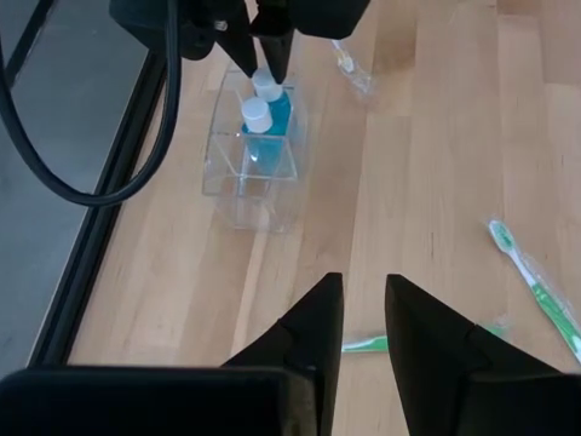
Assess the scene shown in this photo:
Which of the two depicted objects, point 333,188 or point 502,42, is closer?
point 333,188

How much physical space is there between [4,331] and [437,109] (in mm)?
1486

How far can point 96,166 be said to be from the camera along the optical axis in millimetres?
1524

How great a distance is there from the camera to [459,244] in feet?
1.150

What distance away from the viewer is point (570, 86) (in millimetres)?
397

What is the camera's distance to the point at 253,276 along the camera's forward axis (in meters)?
0.369

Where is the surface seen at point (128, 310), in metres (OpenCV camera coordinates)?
(-0.148, 0.086, 0.374)

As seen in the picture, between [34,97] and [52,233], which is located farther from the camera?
[34,97]

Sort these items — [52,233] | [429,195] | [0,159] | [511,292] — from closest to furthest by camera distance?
1. [511,292]
2. [429,195]
3. [52,233]
4. [0,159]

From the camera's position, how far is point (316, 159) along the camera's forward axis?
40.7cm

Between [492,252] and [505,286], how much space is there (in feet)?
0.106

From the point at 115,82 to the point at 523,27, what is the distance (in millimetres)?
1621

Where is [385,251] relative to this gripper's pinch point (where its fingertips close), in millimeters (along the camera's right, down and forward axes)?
(69, 11, 251)

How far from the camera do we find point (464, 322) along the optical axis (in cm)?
7.3

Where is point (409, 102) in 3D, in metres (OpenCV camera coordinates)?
(0.131, -0.126, 0.418)

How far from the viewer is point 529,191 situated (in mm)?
359

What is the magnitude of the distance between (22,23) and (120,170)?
1993 millimetres

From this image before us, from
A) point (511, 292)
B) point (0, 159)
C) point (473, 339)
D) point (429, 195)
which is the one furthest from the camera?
point (0, 159)

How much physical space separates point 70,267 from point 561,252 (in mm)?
452

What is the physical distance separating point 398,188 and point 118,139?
0.299m

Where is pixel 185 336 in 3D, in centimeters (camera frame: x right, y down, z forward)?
(-9.2, 10.5, 35.7)

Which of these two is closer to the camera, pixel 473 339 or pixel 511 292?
pixel 473 339

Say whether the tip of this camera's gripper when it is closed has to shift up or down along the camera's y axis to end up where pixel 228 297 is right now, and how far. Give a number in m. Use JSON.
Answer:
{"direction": "down", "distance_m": 0.053}

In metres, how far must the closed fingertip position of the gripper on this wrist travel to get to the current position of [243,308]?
0.265

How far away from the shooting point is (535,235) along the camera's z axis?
1.122 ft

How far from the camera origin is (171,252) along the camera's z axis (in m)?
0.391

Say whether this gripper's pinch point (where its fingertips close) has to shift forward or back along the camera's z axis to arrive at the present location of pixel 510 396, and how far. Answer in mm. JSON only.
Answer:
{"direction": "back", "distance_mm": 64}
